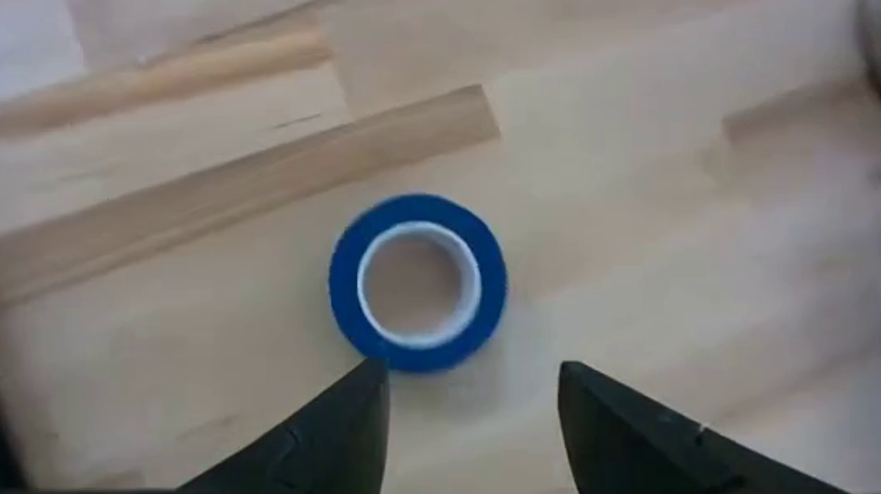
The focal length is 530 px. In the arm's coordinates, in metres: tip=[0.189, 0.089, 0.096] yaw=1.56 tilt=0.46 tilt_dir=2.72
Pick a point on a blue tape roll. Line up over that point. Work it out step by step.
Blue tape roll: at (420, 214)
Where the gripper would land: (408, 357)
Error right in the picture ≈ 0.005 m
Error up in the picture ≈ 0.055 m
Picture right, in the arm's axes = (cos(yaw), sin(yaw)) = (cos(1.56), sin(1.56)) = (0.011, 1.000)
Picture up, in the arm's axes = (-sin(yaw), cos(yaw)) = (-1.000, 0.011)
Move = error right · picture right + error up · picture up = 0.005 · (0.011, 1.000) + 0.055 · (-1.000, 0.011) = (-0.055, 0.006) m
Goal = tip + move = (0.189, 0.089) + (-0.055, 0.006) = (0.134, 0.095) m
Distance to move = √((-0.055)² + 0.006²) = 0.055 m
Already lined up (within 0.02 m)? 0.055 ≥ 0.02, so no
